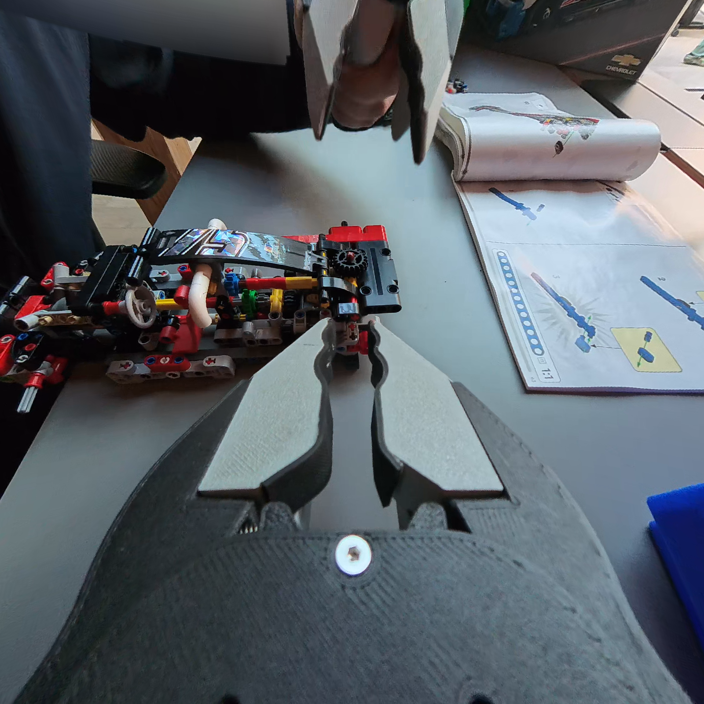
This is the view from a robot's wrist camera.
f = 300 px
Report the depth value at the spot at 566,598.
approx. 45 millimeters
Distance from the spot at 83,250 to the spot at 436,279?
approx. 303 millimeters
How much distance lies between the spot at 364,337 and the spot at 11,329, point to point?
approx. 198 millimeters
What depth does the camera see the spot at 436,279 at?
approx. 244 millimeters
